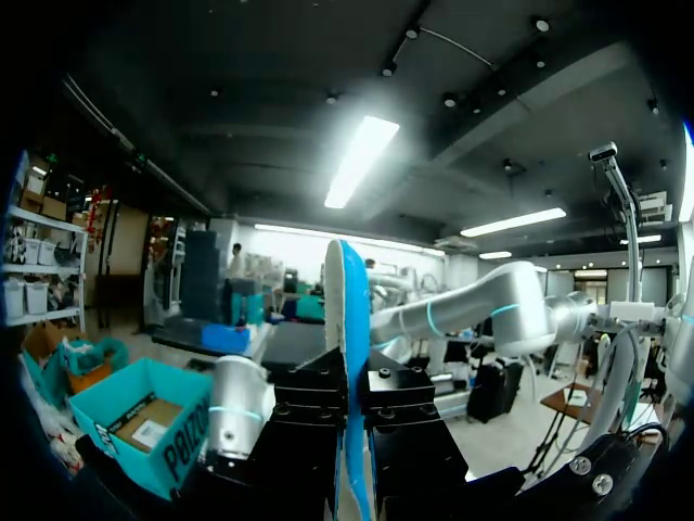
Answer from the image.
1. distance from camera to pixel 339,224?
5245 millimeters.
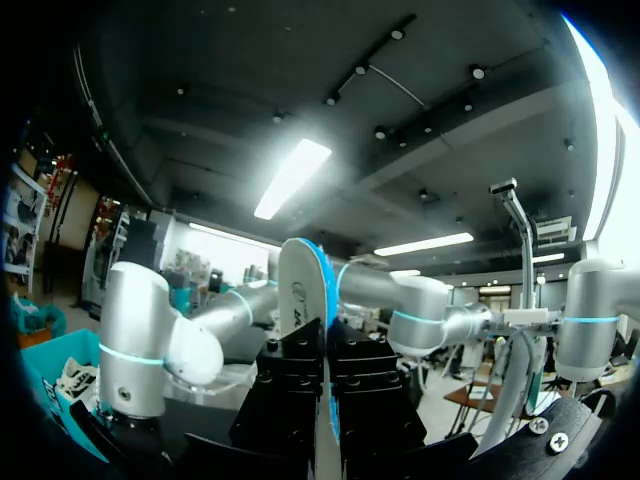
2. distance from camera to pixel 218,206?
4780 millimeters.
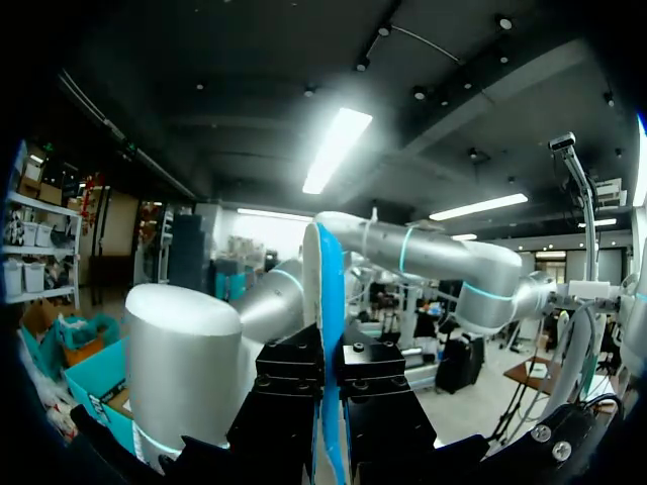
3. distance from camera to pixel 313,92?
1969 millimeters.
